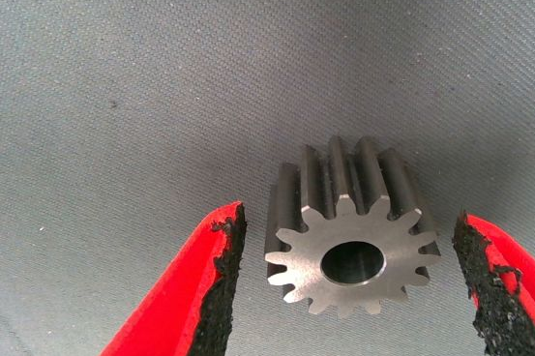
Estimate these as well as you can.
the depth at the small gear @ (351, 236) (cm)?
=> 8.2
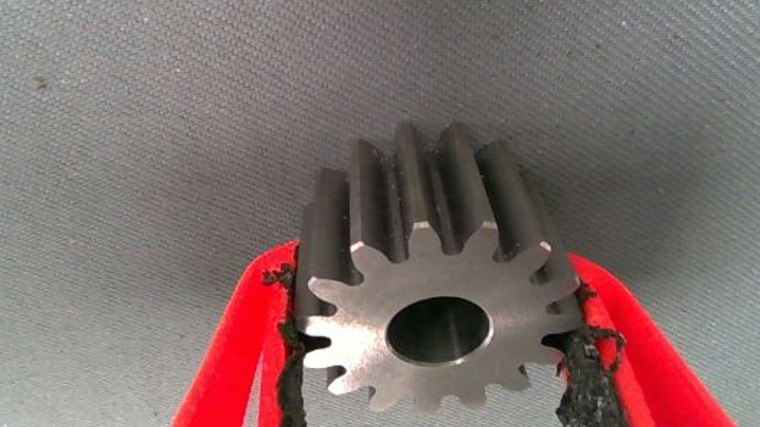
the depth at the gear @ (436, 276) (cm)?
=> 7.4
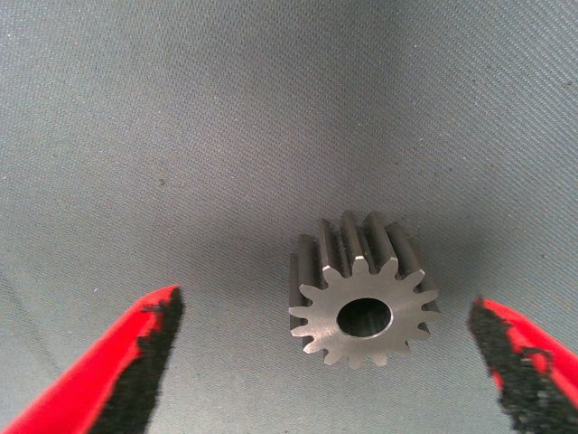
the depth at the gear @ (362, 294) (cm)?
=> 9.5
